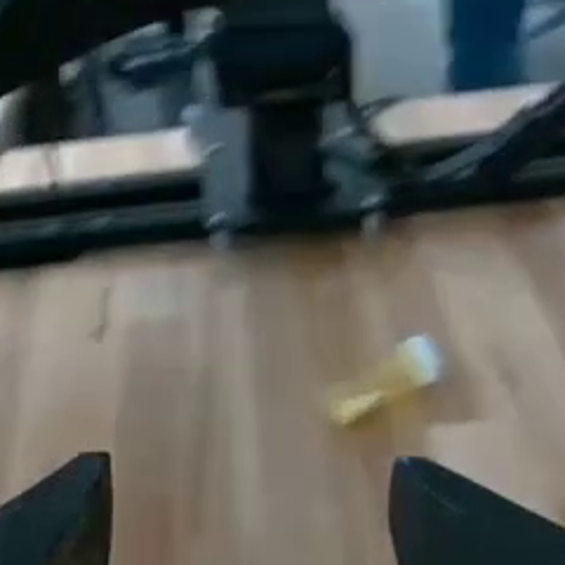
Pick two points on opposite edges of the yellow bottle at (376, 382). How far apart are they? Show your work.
True size ≈ 6.6 cm
Edge pixels: (328, 407), (439, 351)
Apparent size = √((439 - 328)² + (407 - 351)²) = 124 px
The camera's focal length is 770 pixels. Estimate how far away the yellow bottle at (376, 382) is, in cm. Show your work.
Depth = focal length · true size / apparent size = 770 · 6.6 / 124 = 41.0 cm
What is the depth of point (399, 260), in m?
0.497
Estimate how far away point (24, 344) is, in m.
0.482
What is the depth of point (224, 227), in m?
0.517
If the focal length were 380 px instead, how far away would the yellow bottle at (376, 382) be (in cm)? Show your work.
Depth = focal length · true size / apparent size = 380 · 6.6 / 124 = 20.2 cm
